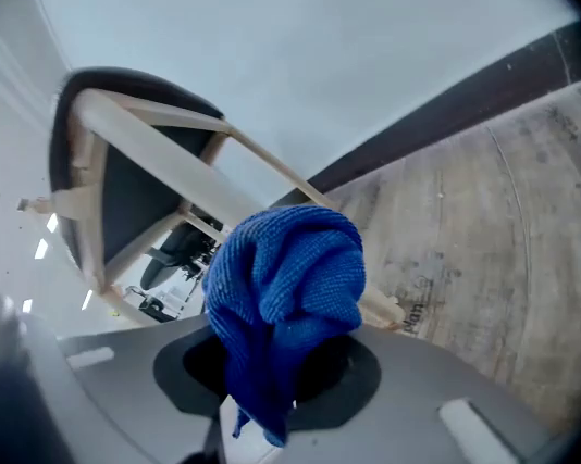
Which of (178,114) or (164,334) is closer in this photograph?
(164,334)

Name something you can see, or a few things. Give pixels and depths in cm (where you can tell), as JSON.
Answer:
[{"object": "cloth", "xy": [287, 276], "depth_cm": 6.9}, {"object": "pale wooden leg", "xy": [151, 162]}]

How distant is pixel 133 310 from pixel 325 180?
0.631m

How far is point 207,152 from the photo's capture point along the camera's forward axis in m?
0.378

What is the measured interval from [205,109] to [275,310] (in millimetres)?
368

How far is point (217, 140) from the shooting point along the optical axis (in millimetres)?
367

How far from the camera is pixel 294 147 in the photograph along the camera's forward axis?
0.495m

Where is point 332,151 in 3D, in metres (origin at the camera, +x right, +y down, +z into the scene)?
(0.123, -0.228, 0.443)

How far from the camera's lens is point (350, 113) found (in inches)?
12.63

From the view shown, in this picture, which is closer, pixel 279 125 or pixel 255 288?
pixel 255 288

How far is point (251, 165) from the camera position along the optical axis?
0.698 m

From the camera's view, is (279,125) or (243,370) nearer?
(243,370)

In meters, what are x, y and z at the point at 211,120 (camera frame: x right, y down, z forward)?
(-0.150, -0.223, 0.266)

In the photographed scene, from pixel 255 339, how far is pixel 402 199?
34.8 centimetres

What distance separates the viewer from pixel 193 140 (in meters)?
0.294

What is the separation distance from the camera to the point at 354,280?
0.076 m

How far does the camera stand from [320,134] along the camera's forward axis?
1.345 feet

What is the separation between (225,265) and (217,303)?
0.017m
